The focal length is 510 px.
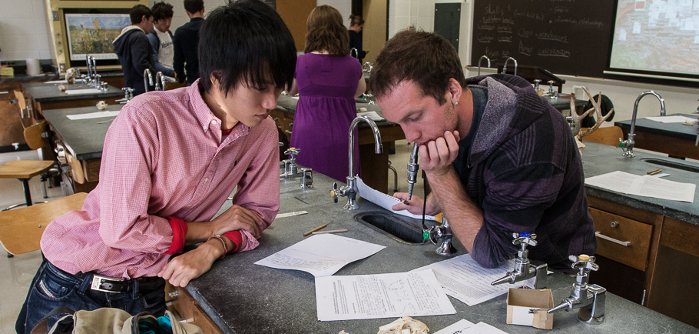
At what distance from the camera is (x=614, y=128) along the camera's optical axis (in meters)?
3.50

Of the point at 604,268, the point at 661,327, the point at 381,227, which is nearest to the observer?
the point at 661,327

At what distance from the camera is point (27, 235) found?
2.29 meters

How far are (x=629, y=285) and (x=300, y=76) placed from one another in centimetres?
213

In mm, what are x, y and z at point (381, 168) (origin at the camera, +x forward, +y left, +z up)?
(4294, -268, -16)

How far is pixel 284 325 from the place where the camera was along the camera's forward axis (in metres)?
1.16

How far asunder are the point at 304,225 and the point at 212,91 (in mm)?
607

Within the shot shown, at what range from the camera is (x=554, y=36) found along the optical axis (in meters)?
6.29

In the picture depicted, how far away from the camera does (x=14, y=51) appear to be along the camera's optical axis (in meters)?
6.53

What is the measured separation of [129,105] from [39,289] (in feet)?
1.94

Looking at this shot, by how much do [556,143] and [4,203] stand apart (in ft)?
15.4

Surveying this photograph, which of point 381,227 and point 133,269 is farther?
point 381,227

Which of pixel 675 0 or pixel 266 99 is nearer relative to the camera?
pixel 266 99

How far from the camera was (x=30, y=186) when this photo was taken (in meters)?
4.99

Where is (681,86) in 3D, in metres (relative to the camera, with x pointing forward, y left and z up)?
(5.12, -3.34, 0.81)

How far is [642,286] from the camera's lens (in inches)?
86.3

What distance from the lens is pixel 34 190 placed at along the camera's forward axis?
4.86m

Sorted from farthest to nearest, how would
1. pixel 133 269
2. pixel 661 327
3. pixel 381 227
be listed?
1. pixel 381 227
2. pixel 133 269
3. pixel 661 327

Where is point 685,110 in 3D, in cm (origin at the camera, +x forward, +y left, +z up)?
(508, -336, 56)

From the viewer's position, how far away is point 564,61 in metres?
6.23

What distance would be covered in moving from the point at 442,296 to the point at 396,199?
659 mm

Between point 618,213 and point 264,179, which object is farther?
point 618,213

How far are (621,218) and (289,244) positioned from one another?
1.50 meters
